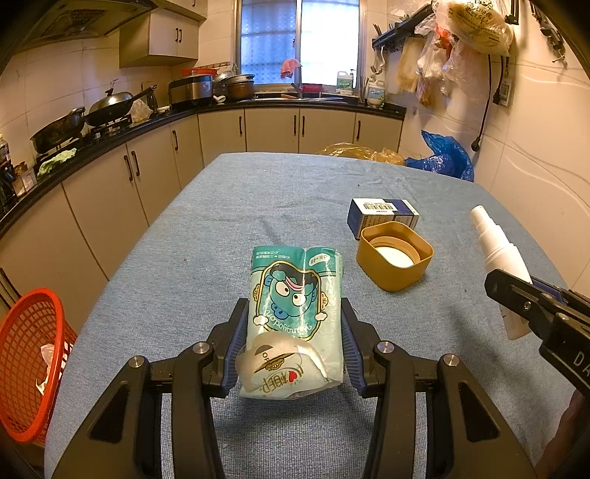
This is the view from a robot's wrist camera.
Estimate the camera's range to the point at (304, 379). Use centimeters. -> 8.3
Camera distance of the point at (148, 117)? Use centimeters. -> 115.9
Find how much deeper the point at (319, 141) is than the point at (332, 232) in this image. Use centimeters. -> 114.8
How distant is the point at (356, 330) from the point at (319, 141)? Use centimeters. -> 150.8
